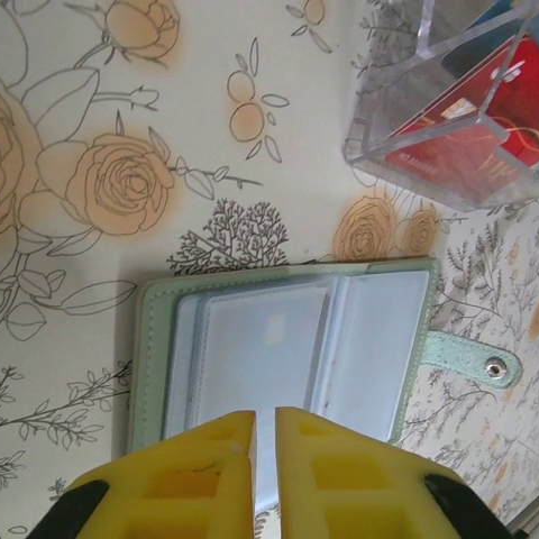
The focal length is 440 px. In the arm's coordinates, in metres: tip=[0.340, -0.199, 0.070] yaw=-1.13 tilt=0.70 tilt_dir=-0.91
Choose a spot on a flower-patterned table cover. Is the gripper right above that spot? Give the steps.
Flower-patterned table cover: at (93, 148)
Where the gripper would land: (166, 353)
Gap right in the picture ~ -0.012 m
Gap up in the picture ~ 0.057 m
Picture right, in the arm's axes = (cos(yaw), sin(yaw)) = (cos(-1.13), sin(-1.13)) = (0.427, -0.904)
Picture up, in the arm's axes = (-sin(yaw), cos(yaw)) = (0.904, 0.427)
Move = gap right * picture right + gap up * picture up = -0.012 * (0.427, -0.904) + 0.057 * (0.904, 0.427) = (0.046, 0.035) m
Target = tip + move = (0.340, -0.199) + (0.046, 0.035) = (0.386, -0.164) m
Distance to move = sqrt(0.046**2 + 0.035**2) = 0.058 m
Lined up (within 0.02 m)? 0.058 >= 0.02, so no
